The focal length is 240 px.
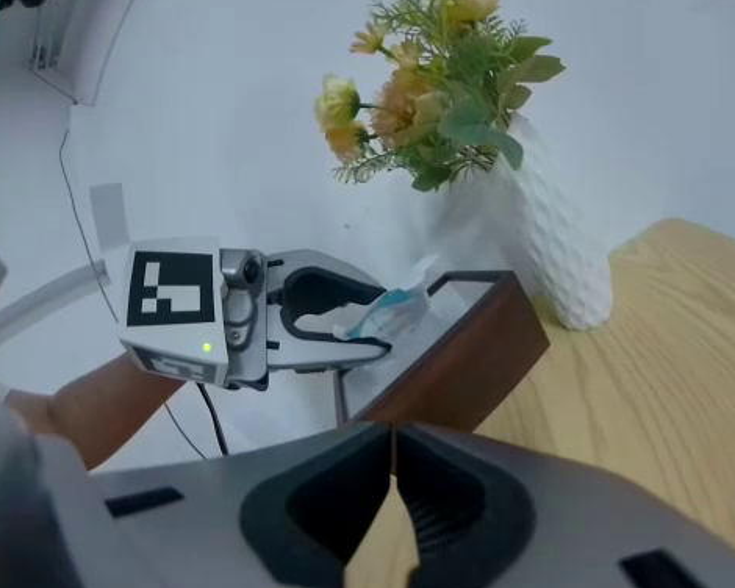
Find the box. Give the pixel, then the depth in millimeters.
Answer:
[455,357], 175 millimeters

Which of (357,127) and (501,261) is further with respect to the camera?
(501,261)

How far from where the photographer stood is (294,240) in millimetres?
368

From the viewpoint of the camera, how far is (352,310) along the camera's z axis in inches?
14.97

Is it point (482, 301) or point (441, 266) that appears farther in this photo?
point (441, 266)

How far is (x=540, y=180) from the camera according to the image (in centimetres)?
13.3

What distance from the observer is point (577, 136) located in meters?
0.18

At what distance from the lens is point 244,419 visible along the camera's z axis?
0.60 m

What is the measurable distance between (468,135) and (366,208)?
21.6cm

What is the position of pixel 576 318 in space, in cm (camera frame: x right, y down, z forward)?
(19.1, 2.0, 16.9)

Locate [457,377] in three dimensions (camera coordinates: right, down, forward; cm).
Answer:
(7.3, 6.8, 17.6)

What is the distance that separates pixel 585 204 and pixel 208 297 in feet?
0.90

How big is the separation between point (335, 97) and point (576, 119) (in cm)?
26.4

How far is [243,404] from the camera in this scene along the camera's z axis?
0.58 m

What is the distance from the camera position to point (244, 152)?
13.30 inches

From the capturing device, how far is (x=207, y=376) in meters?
0.14

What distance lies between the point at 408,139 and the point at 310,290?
0.15m
